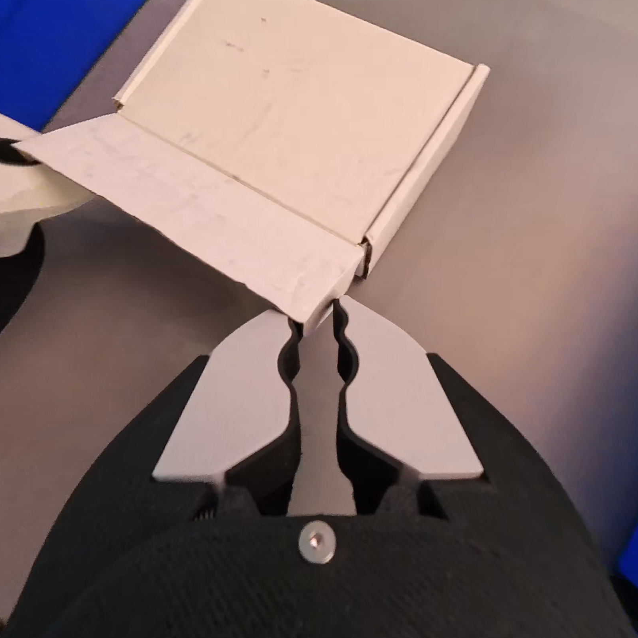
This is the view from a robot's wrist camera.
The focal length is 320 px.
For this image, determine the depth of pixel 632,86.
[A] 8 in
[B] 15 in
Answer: [A]
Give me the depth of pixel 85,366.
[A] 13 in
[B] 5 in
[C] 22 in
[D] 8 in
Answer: [D]
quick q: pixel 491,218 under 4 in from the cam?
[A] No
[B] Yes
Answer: [A]
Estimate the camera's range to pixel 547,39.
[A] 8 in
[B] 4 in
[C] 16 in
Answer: [A]
